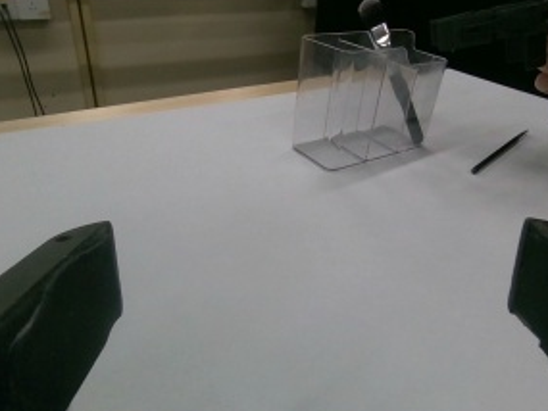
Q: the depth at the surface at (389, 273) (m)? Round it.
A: I'd estimate 0.25 m.
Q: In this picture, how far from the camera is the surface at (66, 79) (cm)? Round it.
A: It's roughly 134 cm from the lens.
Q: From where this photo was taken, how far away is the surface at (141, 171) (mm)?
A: Looks like 336 mm.
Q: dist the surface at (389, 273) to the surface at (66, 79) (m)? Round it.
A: Roughly 1.39 m in a straight line.
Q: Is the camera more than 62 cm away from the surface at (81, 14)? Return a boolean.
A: true
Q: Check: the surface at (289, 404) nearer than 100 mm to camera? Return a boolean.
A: false
